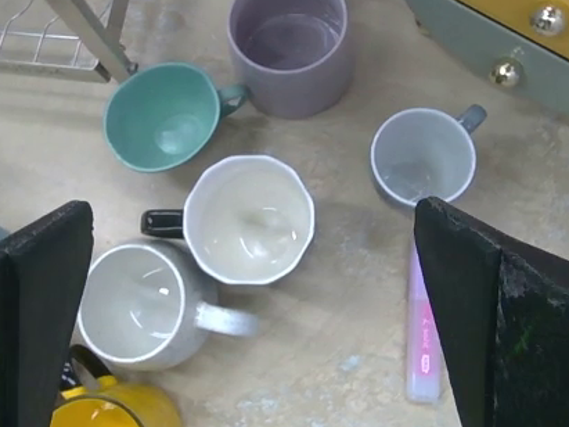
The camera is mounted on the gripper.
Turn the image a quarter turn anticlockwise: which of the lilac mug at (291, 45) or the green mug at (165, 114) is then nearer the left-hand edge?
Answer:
the lilac mug
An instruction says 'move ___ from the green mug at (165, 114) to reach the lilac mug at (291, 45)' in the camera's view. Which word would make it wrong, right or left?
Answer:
left
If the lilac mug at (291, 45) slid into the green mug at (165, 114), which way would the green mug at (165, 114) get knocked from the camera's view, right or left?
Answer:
left
